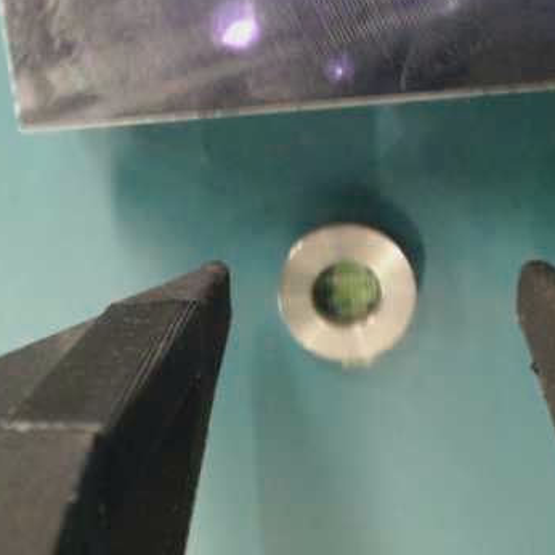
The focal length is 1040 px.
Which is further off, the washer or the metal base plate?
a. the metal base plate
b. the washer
b. the washer

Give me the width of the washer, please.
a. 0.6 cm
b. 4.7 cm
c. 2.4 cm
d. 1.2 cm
c. 2.4 cm

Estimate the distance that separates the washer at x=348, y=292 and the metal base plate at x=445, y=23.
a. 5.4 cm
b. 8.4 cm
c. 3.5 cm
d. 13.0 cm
a. 5.4 cm

